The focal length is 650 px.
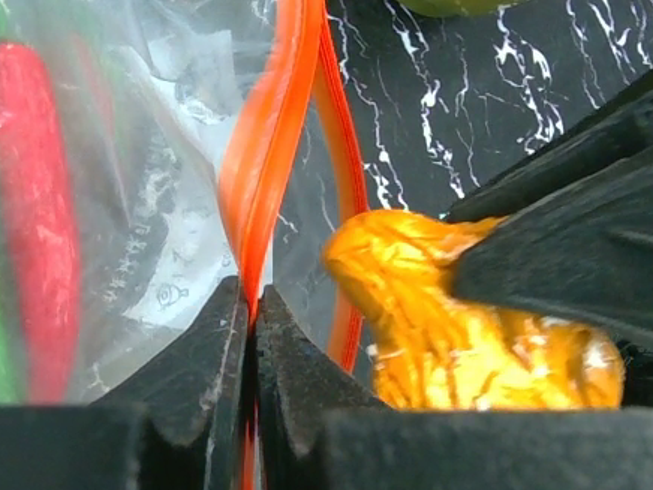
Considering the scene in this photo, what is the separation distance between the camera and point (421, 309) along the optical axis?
0.533 ft

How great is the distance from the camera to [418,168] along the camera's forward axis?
0.42 meters

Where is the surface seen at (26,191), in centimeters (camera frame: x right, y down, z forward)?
(-12.4, -2.2, 25.6)

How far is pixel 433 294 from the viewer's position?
0.16 meters

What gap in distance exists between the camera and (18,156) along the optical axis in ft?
0.84

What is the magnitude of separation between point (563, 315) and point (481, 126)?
318 mm

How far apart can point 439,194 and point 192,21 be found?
0.19 metres

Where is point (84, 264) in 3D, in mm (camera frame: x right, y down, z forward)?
(-105, 8, 271)

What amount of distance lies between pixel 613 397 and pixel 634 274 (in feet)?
0.12

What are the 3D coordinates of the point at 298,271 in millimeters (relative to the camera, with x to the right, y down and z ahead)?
(-17, 15, 371)

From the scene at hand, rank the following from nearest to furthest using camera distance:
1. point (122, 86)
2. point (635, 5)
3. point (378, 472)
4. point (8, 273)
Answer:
point (378, 472) < point (8, 273) < point (122, 86) < point (635, 5)

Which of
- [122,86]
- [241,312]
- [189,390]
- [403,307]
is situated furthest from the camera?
[122,86]

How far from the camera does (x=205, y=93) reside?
0.34m

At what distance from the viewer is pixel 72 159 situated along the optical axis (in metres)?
0.28

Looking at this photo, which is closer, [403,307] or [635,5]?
[403,307]

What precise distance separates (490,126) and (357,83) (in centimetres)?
11.4

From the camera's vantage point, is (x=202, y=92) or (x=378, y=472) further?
(x=202, y=92)

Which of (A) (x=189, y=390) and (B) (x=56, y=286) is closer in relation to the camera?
(A) (x=189, y=390)

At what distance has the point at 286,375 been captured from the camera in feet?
0.30

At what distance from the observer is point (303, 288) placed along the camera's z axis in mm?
371

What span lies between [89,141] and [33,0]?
75 millimetres

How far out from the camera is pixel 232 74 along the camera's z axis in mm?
346

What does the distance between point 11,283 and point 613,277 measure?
0.21 metres
